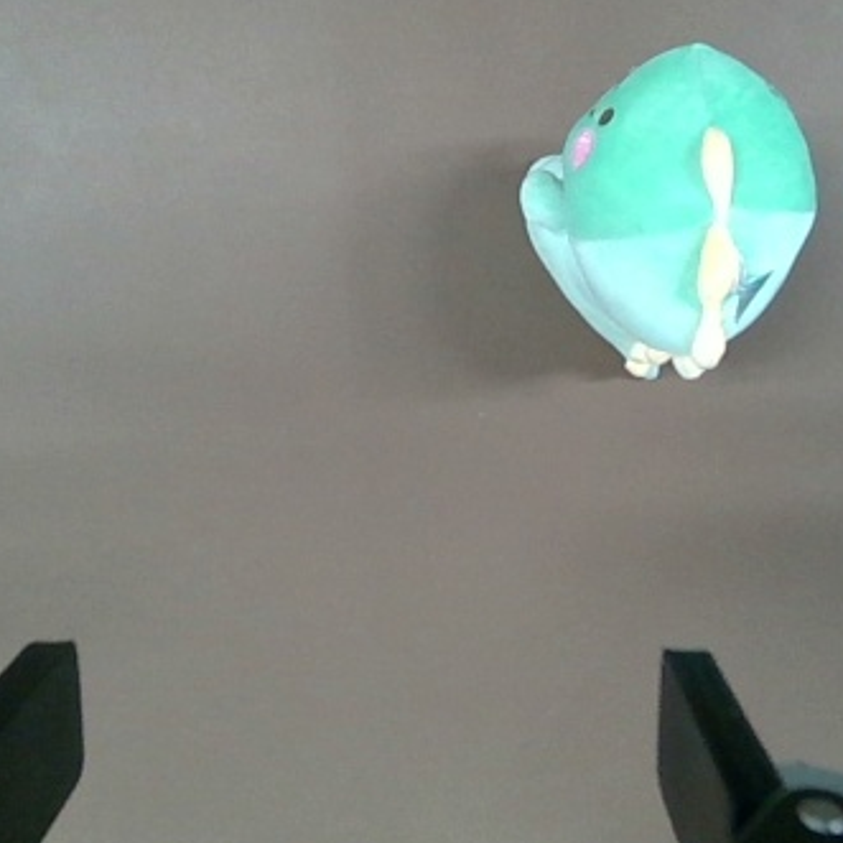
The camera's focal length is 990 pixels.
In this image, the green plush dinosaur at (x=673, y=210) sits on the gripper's right.
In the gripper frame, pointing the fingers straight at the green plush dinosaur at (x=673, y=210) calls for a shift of 103 mm to the right and 74 mm up.
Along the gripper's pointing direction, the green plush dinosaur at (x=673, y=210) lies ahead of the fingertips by 231 mm.
